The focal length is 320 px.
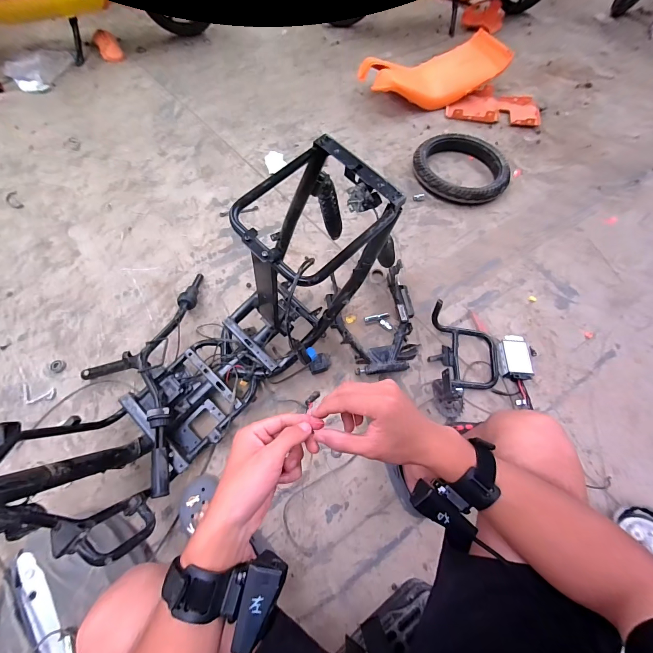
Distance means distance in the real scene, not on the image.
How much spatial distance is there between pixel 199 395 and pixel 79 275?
0.593 m

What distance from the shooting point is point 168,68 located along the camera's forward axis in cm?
158.7

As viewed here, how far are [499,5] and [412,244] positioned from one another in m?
1.967

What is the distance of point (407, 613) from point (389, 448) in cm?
46.5

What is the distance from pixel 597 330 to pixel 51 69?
2479 mm

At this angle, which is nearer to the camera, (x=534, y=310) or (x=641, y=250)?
(x=534, y=310)

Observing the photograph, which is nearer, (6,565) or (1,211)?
(6,565)

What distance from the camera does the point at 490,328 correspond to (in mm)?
987

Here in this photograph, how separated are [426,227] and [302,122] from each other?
763 mm

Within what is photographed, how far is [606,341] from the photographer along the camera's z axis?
101.5 cm

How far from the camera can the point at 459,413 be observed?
2.802 feet

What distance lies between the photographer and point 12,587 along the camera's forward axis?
1.996 ft

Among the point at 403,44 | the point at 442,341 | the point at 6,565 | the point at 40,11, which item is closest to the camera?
the point at 6,565

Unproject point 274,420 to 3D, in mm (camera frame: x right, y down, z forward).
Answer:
(-56, 103, 351)

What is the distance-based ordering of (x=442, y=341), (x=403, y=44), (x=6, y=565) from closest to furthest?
(x=6, y=565), (x=442, y=341), (x=403, y=44)

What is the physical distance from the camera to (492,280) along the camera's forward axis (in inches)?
42.83

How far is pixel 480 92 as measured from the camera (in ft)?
5.133

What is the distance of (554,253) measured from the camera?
1165 millimetres

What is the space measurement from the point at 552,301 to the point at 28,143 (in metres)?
2.037

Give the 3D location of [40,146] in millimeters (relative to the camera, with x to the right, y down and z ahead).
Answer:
(-1132, -712, 1276)

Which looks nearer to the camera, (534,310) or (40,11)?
(534,310)

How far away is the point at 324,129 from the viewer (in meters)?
1.414

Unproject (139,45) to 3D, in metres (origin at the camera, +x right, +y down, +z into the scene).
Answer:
(-0.965, -1.446, 1.663)
